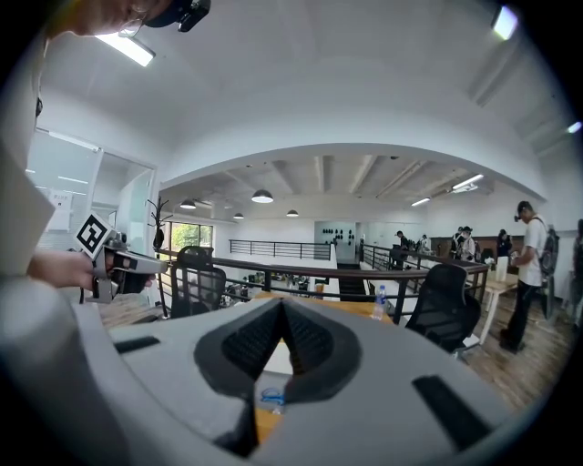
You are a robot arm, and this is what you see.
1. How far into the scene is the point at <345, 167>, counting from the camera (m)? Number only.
4.097
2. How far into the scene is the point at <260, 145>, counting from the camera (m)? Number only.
1.317
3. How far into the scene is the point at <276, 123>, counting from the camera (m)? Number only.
1.278
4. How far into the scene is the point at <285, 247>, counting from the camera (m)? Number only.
6.527
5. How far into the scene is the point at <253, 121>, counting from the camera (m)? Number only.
1.345
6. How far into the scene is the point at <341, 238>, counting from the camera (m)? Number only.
6.330
